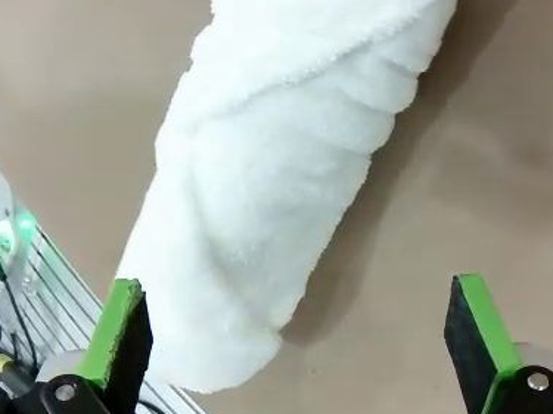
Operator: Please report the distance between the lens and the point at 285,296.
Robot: About 22.3 centimetres
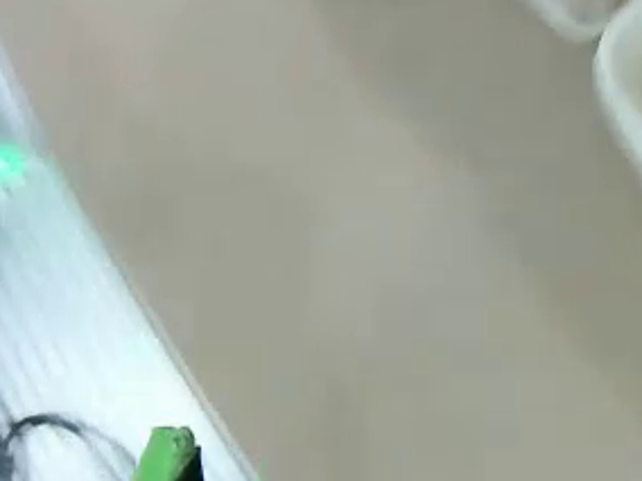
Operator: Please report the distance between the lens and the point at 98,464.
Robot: About 76.7 centimetres
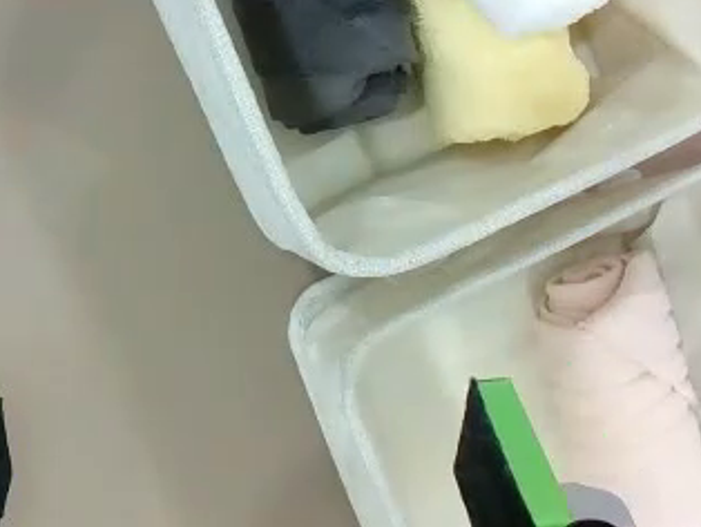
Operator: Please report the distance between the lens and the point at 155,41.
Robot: About 38.1 centimetres
